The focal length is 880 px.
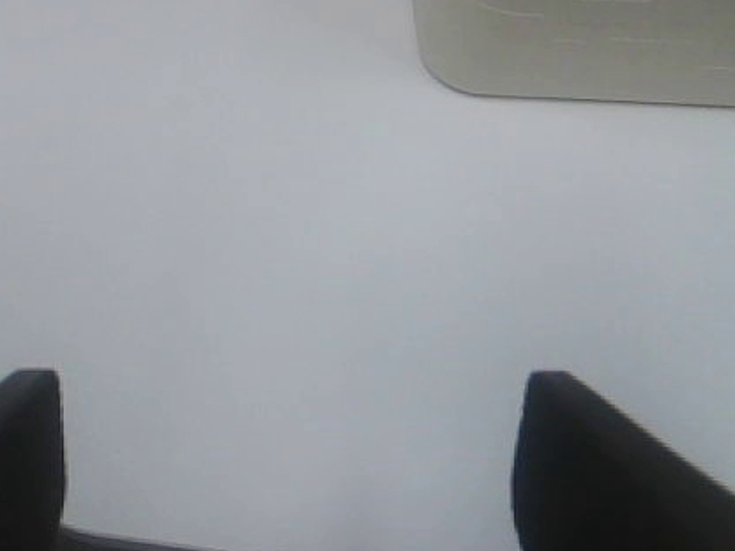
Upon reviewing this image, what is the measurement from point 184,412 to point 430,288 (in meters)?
0.115

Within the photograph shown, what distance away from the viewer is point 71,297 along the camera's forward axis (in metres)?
0.356

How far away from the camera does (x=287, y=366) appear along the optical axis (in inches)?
13.80

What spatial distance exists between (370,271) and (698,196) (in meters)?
0.160

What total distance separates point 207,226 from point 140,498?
121 mm

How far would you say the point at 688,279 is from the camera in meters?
0.397

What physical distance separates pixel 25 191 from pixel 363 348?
0.542ft

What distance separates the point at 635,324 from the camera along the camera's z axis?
1.251 ft

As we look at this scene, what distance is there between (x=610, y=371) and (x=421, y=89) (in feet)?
0.539

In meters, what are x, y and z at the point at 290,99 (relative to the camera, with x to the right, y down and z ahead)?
(-0.037, -0.086, 0.426)

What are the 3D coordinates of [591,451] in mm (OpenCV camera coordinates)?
(24, 19, 101)

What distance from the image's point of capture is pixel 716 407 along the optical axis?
14.31 inches

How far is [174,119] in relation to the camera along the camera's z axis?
0.411 m

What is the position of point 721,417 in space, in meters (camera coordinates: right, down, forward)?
(0.135, 0.054, 0.361)

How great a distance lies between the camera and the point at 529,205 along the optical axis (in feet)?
1.345

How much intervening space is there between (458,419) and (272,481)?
0.245 feet

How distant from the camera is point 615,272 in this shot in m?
0.395

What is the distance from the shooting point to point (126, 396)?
0.335 metres
